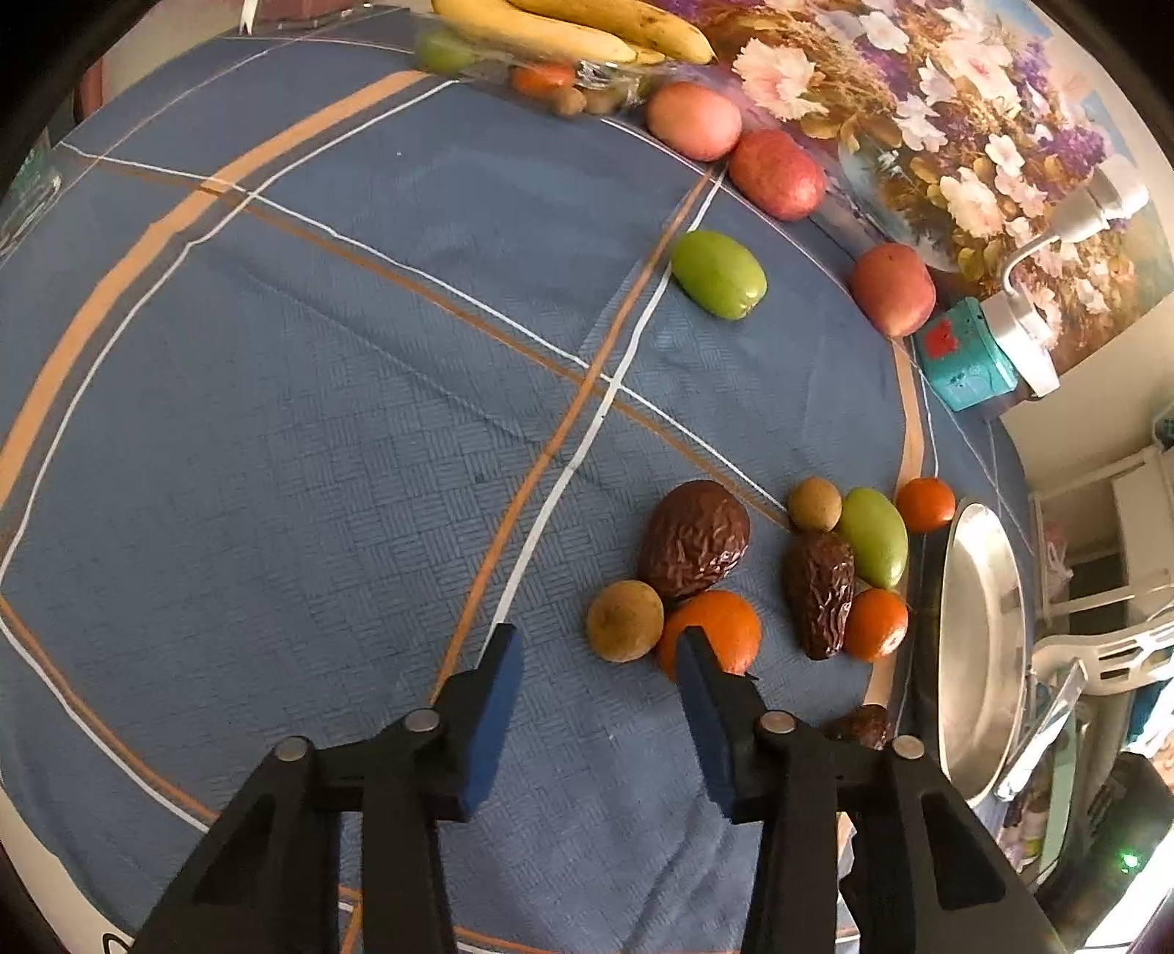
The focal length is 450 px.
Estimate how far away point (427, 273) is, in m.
0.148
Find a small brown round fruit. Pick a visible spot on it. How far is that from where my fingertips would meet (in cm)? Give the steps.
Where the fingertips would meet: pixel (593, 632), depth ≈ 13.1 cm
Small brown round fruit: pixel (624, 621), depth ≈ 13.0 cm
Ahead = object depth - fingertip depth = 13.0 - 13.1 = -0.1 cm
Right of the fingertips ≈ 0.9 cm
Down from the fingertips ≈ -0.4 cm
Distance = sqrt(ahead^2 + right^2 + down^2) = sqrt((-0.1)^2 + 0.9^2 + (-0.4)^2) = 1.0 cm
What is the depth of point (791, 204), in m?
0.248
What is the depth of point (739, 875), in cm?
13.8
